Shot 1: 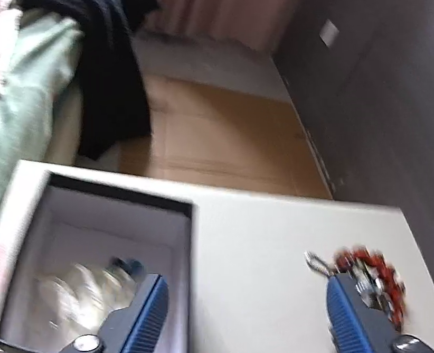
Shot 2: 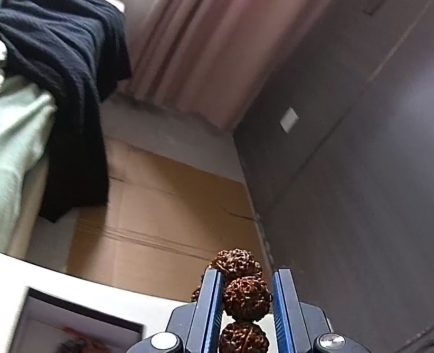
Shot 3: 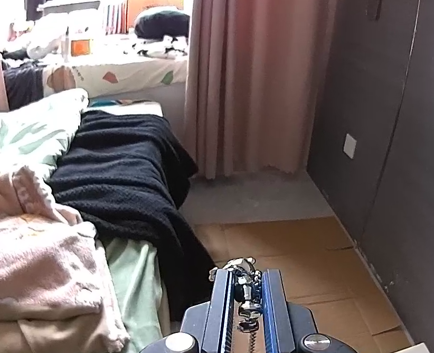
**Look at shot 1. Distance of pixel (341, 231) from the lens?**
About 31cm.

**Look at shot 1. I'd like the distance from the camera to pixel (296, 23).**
About 141cm.

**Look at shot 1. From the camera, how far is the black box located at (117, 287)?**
About 18cm.

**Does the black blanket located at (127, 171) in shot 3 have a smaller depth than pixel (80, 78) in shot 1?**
No.

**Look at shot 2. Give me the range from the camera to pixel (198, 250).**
About 102cm.

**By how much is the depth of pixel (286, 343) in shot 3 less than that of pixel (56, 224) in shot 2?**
75cm.

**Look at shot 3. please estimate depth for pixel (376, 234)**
About 113cm.

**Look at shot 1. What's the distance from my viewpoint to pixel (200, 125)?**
About 107cm.

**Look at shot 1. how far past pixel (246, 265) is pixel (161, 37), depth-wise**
About 118cm.

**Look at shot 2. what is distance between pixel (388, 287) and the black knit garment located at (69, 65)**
About 86cm.

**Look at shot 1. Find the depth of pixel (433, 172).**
About 65cm.

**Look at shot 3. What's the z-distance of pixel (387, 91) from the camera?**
About 103cm.

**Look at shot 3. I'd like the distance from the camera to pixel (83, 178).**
About 80cm.

